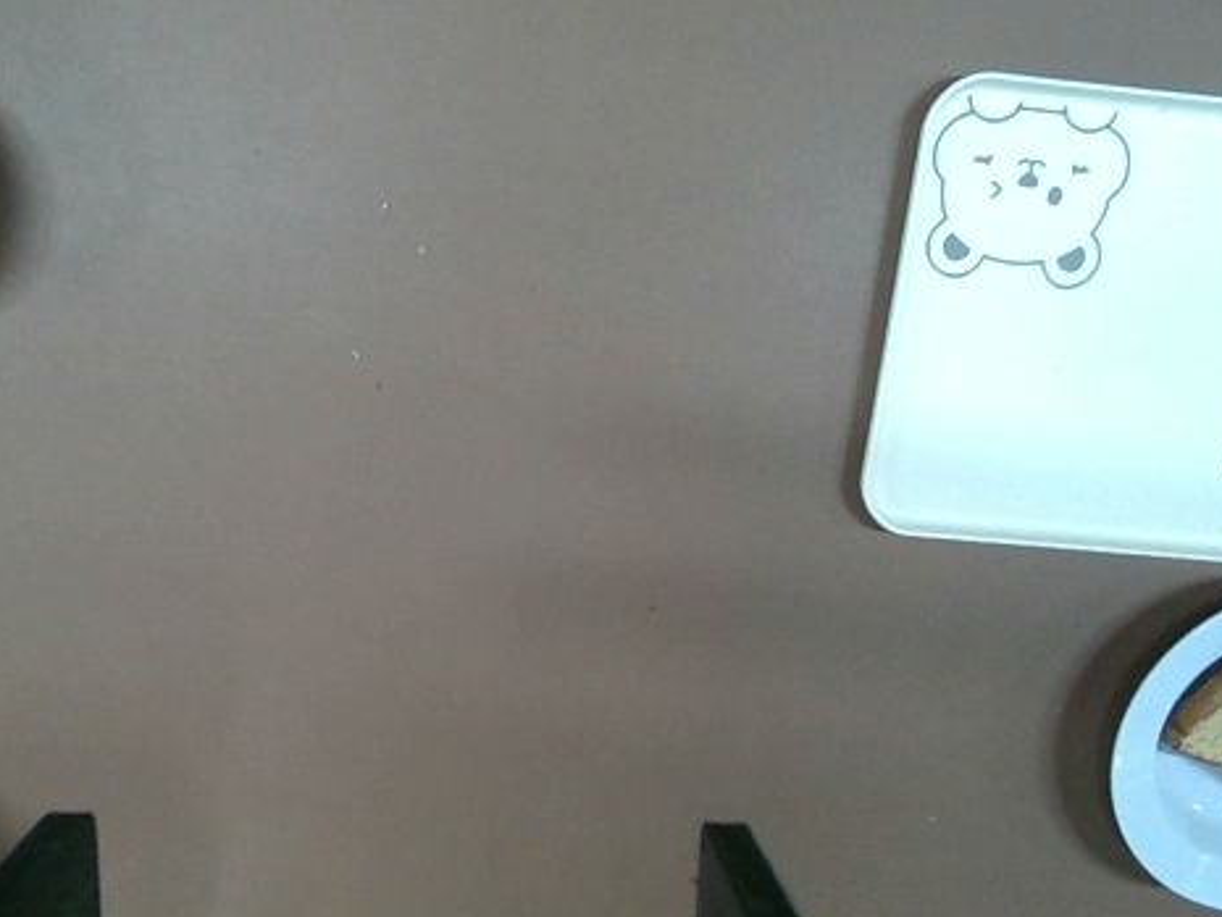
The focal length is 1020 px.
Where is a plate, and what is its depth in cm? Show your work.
Location: (1084, 395)
Edge pixels: (1077, 547), (1117, 86)
Apparent size = √((1117 - 1077)² + (547 - 86)²) = 463 px
True size ≈ 27.0 cm
Depth = focal length · true size / apparent size = 1020 · 27.0 / 463 = 59.5 cm
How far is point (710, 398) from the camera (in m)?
0.61
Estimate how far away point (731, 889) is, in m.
0.13
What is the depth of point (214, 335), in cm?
59.1
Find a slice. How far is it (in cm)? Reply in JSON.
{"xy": [1212, 729], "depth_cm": 62.2}
